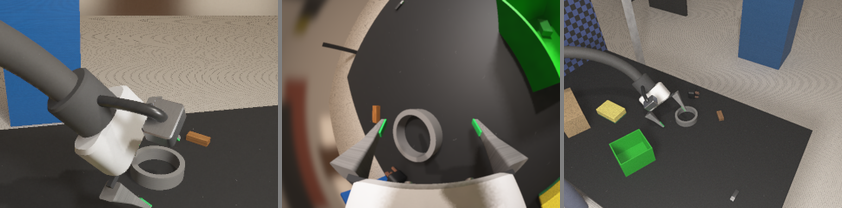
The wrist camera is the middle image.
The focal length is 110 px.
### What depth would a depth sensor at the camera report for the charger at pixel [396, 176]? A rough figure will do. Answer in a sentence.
The charger at pixel [396, 176] has a depth from the camera of 8 inches.

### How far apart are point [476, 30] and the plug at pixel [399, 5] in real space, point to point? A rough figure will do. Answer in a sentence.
The plug at pixel [399, 5] lies at a distance from point [476, 30] of about 11 inches.

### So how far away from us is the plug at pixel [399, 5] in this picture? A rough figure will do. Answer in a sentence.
The camera depth at the plug at pixel [399, 5] is 10 inches.

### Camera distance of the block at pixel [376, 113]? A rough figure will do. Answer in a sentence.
The block at pixel [376, 113] appears at a camera distance of 11 inches.

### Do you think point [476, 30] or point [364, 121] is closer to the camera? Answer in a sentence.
From the camera's viewpoint, the closer of point [476, 30] and point [364, 121] is point [476, 30].

